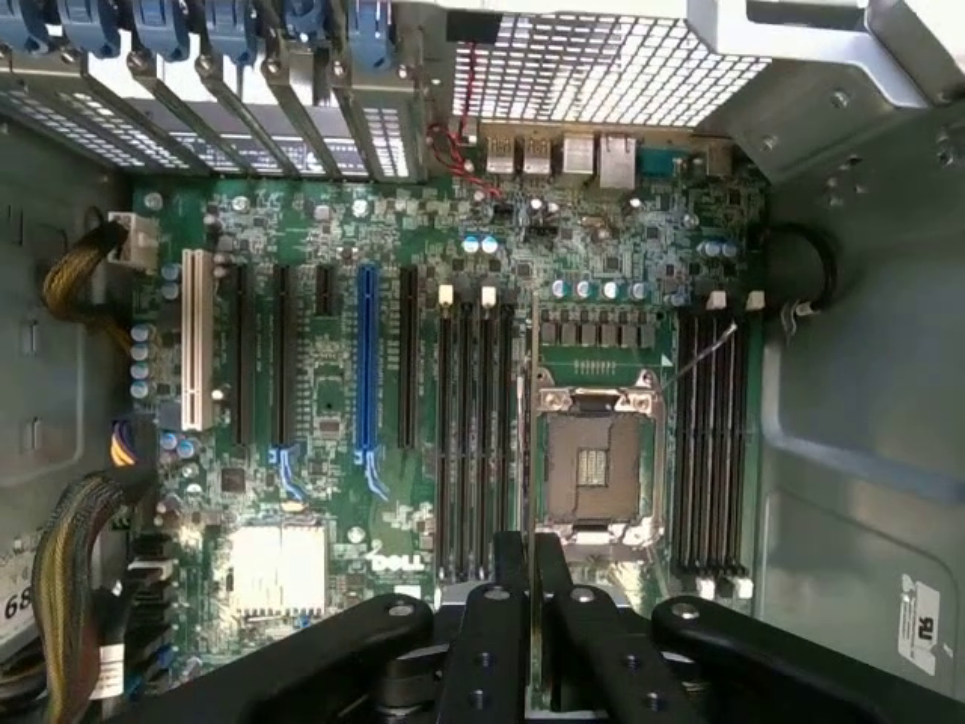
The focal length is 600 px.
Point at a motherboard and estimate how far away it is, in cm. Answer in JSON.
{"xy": [383, 376], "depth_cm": 30.0}
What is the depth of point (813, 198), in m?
0.273
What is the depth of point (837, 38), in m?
0.173
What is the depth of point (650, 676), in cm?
7.9
